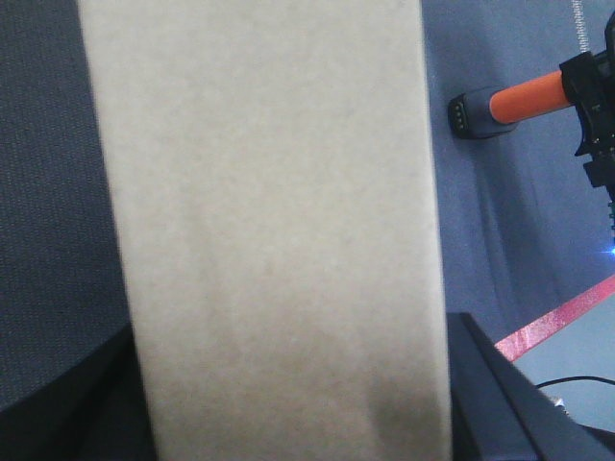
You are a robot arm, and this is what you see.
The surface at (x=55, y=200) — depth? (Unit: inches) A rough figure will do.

Roughly 10 inches.

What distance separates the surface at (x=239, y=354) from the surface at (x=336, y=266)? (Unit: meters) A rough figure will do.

roughly 0.02 meters

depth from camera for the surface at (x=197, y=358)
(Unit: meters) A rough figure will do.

Its depth is about 0.07 meters.

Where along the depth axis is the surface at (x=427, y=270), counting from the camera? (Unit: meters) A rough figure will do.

0.07 meters.

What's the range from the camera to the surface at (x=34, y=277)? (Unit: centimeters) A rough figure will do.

I'd estimate 24 centimeters.

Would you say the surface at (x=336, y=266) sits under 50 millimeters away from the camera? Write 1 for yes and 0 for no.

0

